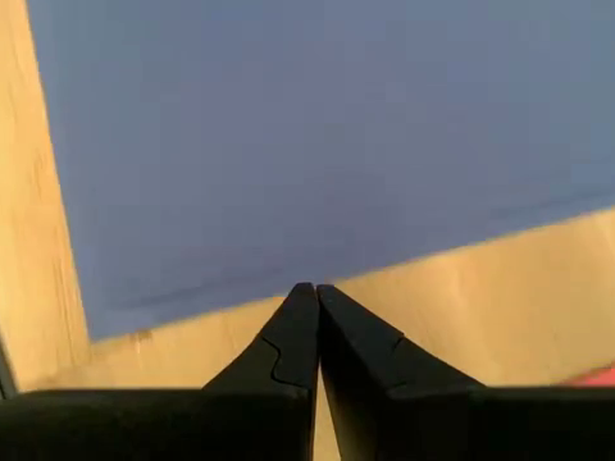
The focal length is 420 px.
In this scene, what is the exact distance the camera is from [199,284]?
12.0cm

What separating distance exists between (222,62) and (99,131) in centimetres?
4.4

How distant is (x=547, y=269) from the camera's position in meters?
0.123

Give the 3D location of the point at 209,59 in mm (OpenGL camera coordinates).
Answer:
(-31, 54, -128)

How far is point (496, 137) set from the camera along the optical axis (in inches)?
5.01

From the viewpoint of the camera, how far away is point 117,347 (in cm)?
11.7

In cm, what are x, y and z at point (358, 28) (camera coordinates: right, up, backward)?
(1.6, 6.3, -13.1)

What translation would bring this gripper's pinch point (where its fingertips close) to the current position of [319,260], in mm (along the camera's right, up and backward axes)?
(0, 10, -12)

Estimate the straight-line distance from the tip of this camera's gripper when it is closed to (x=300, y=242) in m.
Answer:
0.020

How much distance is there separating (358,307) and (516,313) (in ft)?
0.194

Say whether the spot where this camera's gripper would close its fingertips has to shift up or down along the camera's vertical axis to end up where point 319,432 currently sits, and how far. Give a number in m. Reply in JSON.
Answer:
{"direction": "down", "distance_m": 0.037}

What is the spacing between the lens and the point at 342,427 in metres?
0.082

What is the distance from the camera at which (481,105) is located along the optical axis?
12.8 centimetres

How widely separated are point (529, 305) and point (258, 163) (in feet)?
0.289

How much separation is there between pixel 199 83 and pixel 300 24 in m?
0.037

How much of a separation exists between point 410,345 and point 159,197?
8.5cm

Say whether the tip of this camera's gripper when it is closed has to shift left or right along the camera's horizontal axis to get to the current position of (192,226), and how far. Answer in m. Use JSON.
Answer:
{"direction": "left", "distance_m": 0.038}

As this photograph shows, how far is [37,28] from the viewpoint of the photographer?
0.128 metres

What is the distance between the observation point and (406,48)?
0.428 feet

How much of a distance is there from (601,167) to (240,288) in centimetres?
11.2

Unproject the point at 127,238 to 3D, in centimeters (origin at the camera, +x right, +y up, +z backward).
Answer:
(-5.4, -0.2, -12.1)

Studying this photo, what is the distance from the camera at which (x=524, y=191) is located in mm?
125
